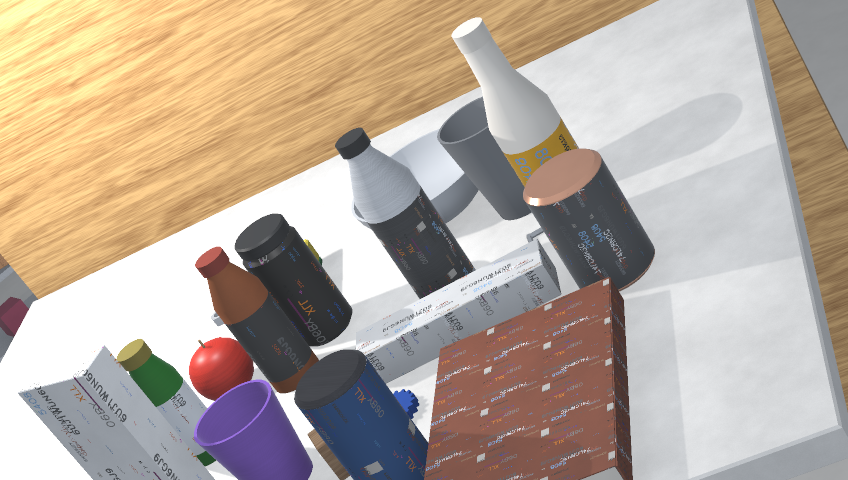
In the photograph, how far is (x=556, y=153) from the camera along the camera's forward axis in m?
1.348

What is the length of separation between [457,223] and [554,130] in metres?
0.253

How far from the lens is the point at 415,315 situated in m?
1.384

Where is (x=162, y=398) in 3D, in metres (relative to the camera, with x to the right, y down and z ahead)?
(-0.241, 0.146, 1.411)

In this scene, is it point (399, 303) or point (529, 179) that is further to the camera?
point (399, 303)

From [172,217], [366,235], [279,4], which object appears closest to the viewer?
[366,235]

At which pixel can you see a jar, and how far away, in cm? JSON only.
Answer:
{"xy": [294, 279], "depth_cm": 147.5}

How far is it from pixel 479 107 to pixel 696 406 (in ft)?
1.597

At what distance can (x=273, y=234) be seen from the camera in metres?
1.459

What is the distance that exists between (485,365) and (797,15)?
2079 mm

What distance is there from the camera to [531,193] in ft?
4.218

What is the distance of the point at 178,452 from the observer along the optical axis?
134.6 cm

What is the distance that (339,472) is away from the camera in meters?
1.298

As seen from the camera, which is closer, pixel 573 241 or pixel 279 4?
pixel 573 241

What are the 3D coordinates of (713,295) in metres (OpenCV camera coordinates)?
(0.232, 0.044, 1.229)

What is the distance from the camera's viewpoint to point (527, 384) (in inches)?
48.01

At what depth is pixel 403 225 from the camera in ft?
4.564

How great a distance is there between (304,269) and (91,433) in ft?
0.885

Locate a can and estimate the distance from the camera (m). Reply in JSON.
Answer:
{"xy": [361, 419], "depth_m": 1.183}
